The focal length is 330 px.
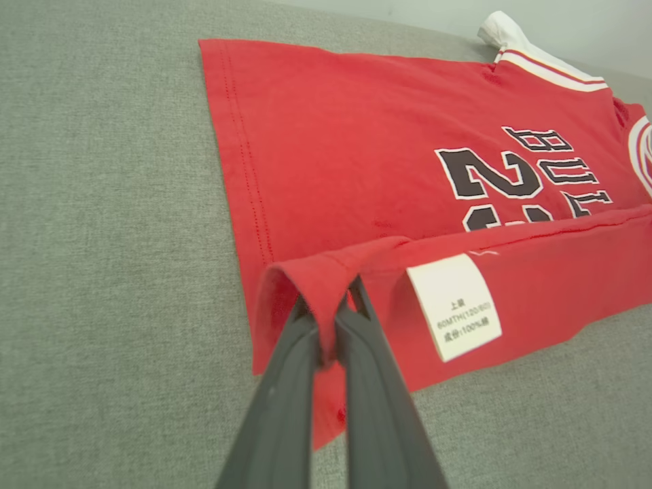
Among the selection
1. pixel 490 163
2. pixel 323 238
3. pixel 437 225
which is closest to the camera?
pixel 323 238

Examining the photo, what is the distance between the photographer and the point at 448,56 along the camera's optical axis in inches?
11.61

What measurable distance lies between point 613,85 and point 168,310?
542 mm

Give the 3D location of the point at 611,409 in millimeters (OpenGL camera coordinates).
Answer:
(174, -101, -196)

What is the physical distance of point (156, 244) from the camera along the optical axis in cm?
15.9

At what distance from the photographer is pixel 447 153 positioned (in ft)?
0.737

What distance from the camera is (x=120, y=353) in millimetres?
140

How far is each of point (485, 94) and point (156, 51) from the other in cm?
25.3

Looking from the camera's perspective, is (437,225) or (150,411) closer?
(150,411)

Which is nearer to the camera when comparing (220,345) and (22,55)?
(220,345)

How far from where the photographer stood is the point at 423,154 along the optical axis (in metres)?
0.218

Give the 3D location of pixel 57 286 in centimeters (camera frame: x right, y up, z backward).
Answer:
(-11.9, -1.9, -14.3)

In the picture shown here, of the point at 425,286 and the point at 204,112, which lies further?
the point at 204,112

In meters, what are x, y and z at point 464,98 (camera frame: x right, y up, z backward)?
(0.111, 0.118, -0.261)

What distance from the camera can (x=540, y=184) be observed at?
23.6 centimetres

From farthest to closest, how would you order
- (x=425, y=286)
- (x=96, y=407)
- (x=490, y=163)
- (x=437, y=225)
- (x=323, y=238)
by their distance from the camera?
(x=490, y=163) > (x=437, y=225) > (x=323, y=238) > (x=96, y=407) > (x=425, y=286)

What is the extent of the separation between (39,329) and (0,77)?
0.496 ft

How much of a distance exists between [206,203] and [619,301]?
10.36 inches

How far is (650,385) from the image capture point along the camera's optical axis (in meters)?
0.212

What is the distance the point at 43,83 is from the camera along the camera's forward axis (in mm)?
179

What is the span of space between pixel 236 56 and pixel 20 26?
13.9 cm

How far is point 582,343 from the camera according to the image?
20.3 cm

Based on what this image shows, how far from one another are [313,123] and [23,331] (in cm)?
17.8
